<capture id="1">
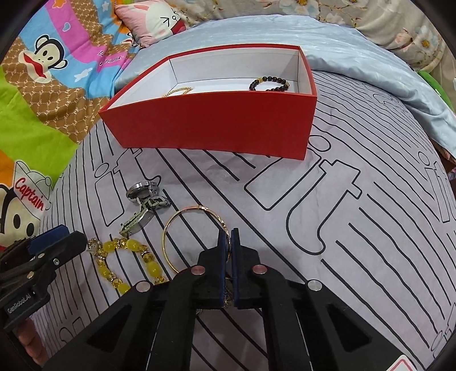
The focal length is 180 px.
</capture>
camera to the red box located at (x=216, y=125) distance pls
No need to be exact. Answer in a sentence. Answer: It's roughly 141 mm from the lens.
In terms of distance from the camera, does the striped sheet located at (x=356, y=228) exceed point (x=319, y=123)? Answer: No.
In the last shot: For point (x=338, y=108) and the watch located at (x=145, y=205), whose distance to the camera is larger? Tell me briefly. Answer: Point (x=338, y=108), by depth.
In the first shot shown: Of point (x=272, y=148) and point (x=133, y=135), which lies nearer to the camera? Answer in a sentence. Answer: Point (x=272, y=148) sits closer.
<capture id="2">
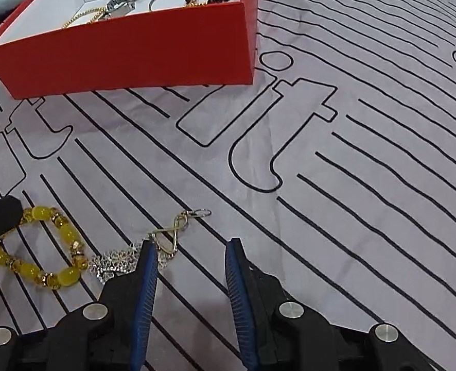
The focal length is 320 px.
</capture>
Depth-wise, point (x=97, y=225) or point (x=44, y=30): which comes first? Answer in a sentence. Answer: It looks like point (x=97, y=225) is nearer.
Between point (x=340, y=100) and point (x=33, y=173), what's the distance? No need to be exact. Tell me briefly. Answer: roughly 224 mm
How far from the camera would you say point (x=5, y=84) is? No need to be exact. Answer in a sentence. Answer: It's 232 mm away.
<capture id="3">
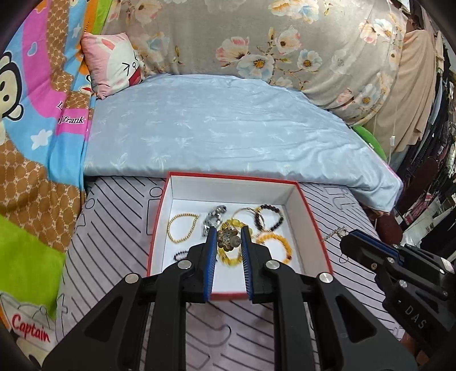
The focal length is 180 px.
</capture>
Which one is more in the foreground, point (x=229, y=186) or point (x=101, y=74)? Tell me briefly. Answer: Point (x=229, y=186), I think.
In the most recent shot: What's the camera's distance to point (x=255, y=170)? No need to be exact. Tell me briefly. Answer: Close to 359 mm.
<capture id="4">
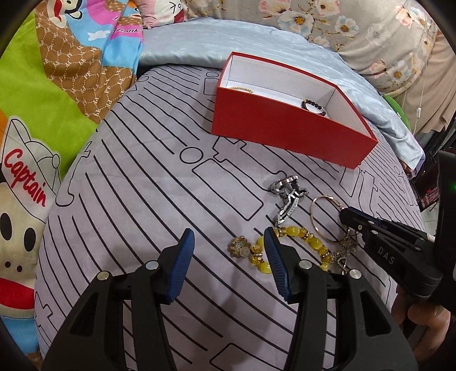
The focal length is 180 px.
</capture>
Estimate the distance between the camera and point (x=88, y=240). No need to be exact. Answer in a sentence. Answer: The camera is 118 mm from point (x=88, y=240).
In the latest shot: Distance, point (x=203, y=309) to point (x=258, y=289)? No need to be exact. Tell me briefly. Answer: 49 mm or so.
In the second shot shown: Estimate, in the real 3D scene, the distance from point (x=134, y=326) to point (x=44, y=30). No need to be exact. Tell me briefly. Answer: Roughly 333 mm.
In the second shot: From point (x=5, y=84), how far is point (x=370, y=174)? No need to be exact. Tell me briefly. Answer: Roughly 305 mm in a straight line.
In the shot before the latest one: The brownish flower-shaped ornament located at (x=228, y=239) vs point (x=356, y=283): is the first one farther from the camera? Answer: No.
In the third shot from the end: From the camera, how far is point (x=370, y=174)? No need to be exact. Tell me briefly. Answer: 173 mm, roughly.
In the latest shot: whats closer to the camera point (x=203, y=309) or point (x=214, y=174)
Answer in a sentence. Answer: Pretty sure it's point (x=203, y=309).
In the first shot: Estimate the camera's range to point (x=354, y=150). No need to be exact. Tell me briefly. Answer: 146 mm from the camera.
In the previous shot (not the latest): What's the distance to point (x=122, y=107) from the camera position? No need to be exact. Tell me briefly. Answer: 483 mm from the camera.
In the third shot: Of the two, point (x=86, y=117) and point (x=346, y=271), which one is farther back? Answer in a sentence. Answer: It would be point (x=86, y=117).
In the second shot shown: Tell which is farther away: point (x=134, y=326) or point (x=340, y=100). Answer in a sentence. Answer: My answer is point (x=340, y=100).
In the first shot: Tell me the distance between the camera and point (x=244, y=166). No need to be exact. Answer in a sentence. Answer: Its depth is about 155 mm.
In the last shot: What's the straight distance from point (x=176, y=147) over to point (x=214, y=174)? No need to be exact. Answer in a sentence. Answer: It comes to 55 mm.
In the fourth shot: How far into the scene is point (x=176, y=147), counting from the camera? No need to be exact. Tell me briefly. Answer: Depth: 190 mm.
